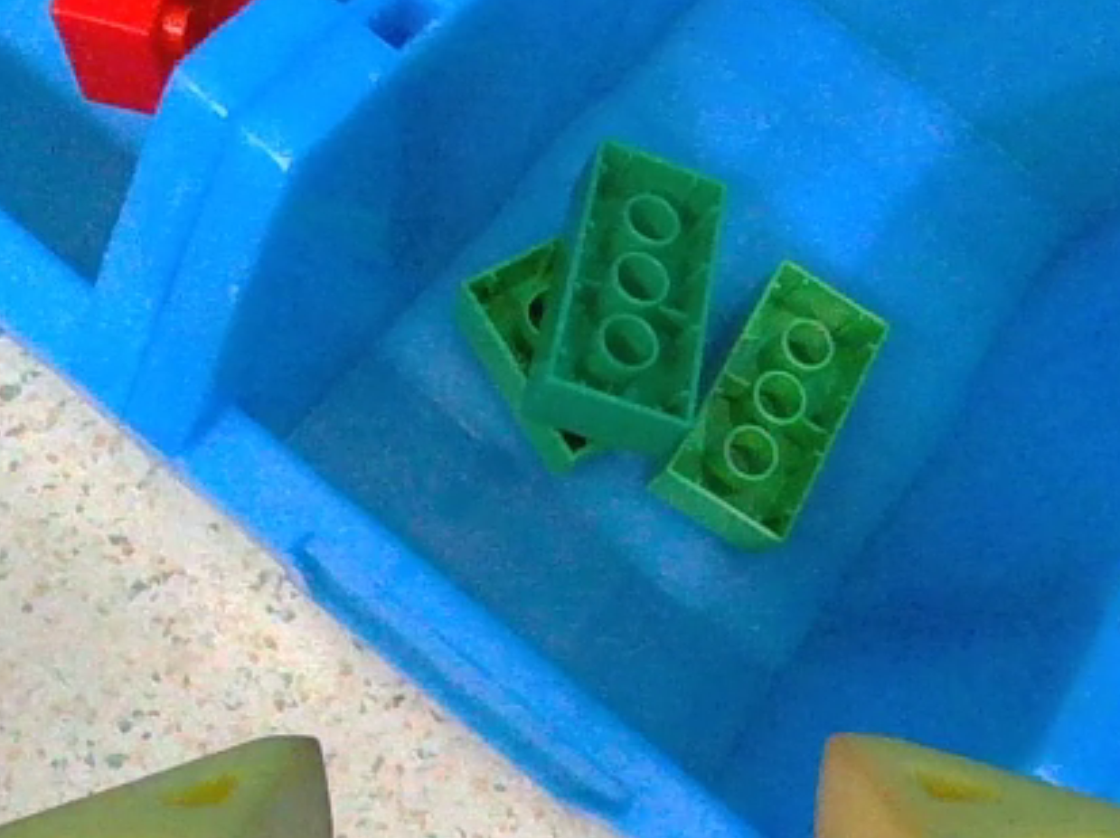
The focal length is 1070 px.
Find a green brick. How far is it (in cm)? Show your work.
Pixel: (744, 473)
Edges: (710, 526), (844, 297)
Size in the image = sqrt((844 - 710)^2 + (526 - 297)^2) = 265 px
Physical size ≈ 6.7 cm
Distance = focal length * physical size / size in the image = 1070 * 6.7 / 265 = 27.1 cm
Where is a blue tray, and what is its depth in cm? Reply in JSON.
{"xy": [1031, 33], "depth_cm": 27.6}
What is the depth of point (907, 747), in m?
0.086
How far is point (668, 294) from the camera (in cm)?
23.5
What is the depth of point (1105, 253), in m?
0.268
